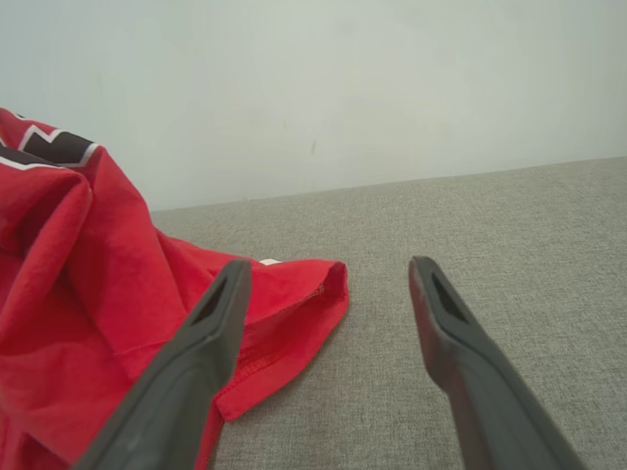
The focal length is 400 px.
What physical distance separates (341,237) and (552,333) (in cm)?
15.4

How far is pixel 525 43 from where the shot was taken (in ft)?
1.403

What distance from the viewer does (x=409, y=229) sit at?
0.953ft

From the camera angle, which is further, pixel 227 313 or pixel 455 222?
pixel 455 222

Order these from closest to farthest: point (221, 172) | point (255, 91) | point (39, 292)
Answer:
point (39, 292) → point (255, 91) → point (221, 172)

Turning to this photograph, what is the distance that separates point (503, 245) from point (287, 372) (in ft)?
0.527

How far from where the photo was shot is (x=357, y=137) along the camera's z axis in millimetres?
511

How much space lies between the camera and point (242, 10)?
451 mm

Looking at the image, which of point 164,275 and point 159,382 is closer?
point 159,382

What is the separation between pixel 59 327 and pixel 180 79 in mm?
404

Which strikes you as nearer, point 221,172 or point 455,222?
point 455,222

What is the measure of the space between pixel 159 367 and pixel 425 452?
4.94 inches

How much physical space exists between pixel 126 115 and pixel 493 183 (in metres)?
0.462

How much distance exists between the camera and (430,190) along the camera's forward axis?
13.81 inches

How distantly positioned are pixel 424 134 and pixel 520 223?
254 mm

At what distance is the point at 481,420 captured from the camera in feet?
0.208

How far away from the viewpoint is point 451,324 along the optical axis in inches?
3.19

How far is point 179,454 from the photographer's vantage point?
0.225 ft

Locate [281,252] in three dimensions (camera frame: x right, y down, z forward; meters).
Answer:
(-0.023, 0.012, 0.294)

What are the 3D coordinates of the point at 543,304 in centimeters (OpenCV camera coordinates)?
(12.4, 3.8, 20.6)

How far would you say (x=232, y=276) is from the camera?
10.1 cm

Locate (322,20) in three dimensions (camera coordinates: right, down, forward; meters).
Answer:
(0.011, -0.244, 0.446)

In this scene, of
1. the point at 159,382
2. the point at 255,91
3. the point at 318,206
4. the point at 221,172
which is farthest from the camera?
the point at 221,172
